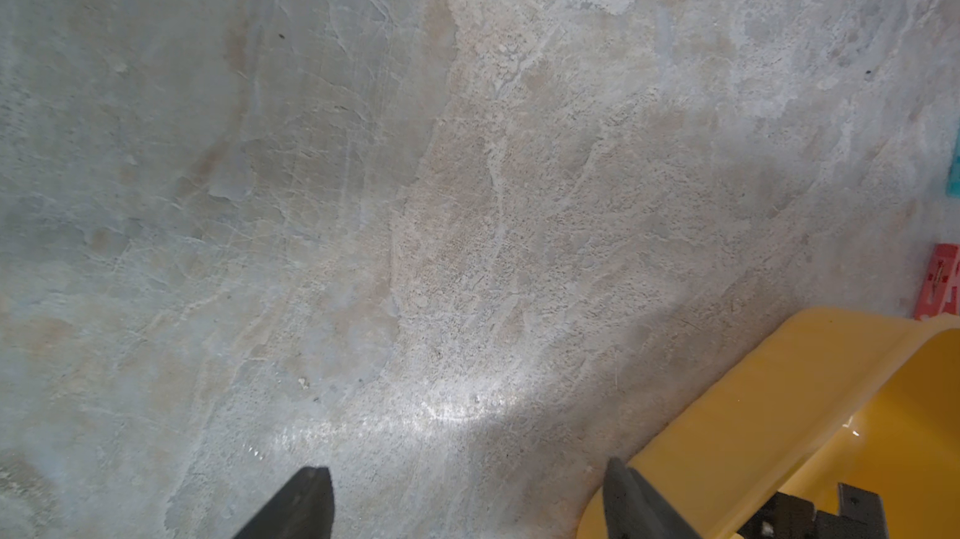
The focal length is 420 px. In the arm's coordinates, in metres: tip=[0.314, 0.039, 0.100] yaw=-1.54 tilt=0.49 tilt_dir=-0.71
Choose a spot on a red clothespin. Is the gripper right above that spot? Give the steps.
Red clothespin: at (939, 299)
Spot straight below the gripper: (402, 342)
Offset right in the image: about 0.379 m
Offset up in the image: about -0.011 m, ignoring height (the point only appears above the landing spot because of the viewpoint)
Image right, in the arm's axes = (cos(yaw), sin(yaw)) = (cos(-1.54), sin(-1.54)) = (0.031, -1.000)
Image up, in the arm's axes = (-sin(yaw), cos(yaw)) = (1.000, 0.031)
Move = offset right * image right + offset up * image up = 0.379 * (0.031, -1.000) + (-0.011) * (1.000, 0.031) = (0.001, -0.379) m
Goal = tip + move = (0.314, 0.039) + (0.001, -0.379) = (0.315, -0.340) m
Distance to move = sqrt(0.001^2 + (-0.379)^2) = 0.379 m
Lined up (within 0.02 m)? 0.379 >= 0.02, so no
